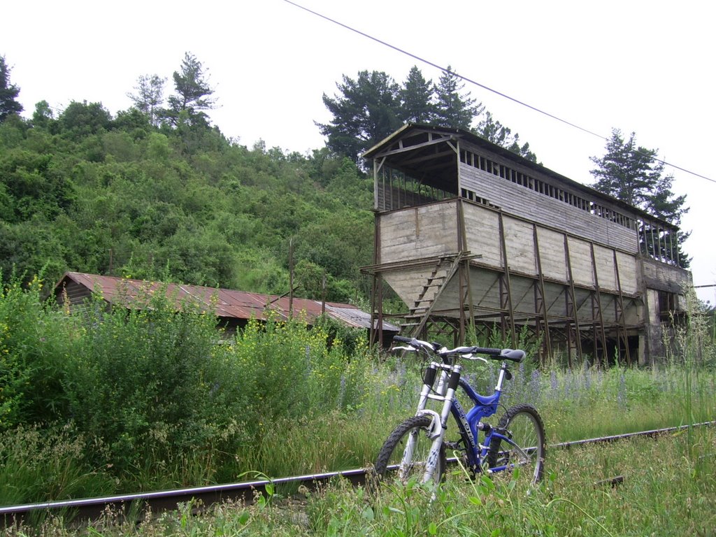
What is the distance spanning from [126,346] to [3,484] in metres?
1.66

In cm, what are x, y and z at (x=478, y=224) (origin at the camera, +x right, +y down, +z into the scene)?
(385, -140, 2125)

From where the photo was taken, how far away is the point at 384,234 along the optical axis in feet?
73.4

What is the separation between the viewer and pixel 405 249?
71.4ft

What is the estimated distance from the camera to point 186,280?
3872 cm

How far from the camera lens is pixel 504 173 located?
23.3 meters

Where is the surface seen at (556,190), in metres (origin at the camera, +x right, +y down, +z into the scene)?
(7.87, -3.09, 26.41)

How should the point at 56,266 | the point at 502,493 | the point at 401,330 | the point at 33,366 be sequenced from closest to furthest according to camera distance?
the point at 502,493, the point at 33,366, the point at 401,330, the point at 56,266

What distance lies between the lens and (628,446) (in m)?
7.21

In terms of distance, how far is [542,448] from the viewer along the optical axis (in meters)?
6.17

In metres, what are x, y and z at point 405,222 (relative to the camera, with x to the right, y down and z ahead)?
(1.58, -1.53, 21.88)

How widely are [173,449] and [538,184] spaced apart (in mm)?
21483

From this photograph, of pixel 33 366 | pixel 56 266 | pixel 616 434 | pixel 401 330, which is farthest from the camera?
pixel 56 266

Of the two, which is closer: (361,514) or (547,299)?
(361,514)

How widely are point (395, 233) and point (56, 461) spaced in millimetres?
17287

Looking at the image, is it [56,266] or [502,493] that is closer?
[502,493]

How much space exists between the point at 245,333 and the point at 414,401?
306 centimetres

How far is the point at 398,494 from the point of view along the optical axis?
146 inches

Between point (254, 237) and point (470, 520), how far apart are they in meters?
47.8

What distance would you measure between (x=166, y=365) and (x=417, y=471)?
2.86 metres

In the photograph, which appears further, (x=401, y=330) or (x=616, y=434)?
(x=401, y=330)

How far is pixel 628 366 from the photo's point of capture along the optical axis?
1064 inches

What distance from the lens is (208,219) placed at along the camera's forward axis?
50.7 metres
